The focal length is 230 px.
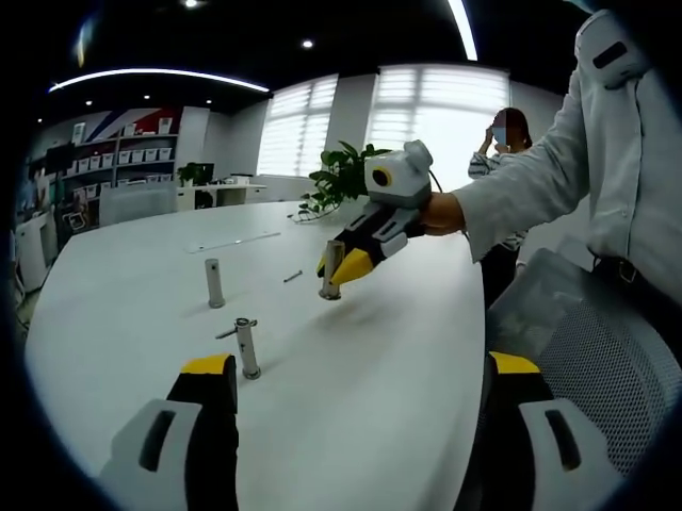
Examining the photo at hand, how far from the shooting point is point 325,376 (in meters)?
0.196

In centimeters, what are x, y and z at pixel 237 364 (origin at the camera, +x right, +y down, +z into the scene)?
(-11.8, 10.4, 18.3)

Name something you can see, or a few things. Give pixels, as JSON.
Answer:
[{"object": "person", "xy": [500, 145]}]

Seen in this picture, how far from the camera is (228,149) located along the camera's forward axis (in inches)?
165.92

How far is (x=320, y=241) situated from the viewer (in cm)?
63.8

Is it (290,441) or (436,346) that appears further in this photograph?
(436,346)

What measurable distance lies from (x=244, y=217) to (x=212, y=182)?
3126 millimetres

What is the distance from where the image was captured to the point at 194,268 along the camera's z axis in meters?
0.345

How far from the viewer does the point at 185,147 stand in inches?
134.55

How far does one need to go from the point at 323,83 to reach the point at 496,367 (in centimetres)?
401.5

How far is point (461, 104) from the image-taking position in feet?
6.318

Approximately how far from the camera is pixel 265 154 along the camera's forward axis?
3.676 meters

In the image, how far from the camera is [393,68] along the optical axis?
218.0cm

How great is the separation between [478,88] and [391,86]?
3.694ft

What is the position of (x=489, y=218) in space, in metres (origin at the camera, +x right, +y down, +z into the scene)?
(0.187, -0.058, 0.274)

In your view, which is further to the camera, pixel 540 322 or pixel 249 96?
pixel 249 96

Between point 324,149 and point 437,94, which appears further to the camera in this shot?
point 324,149

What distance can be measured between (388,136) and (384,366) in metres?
2.793
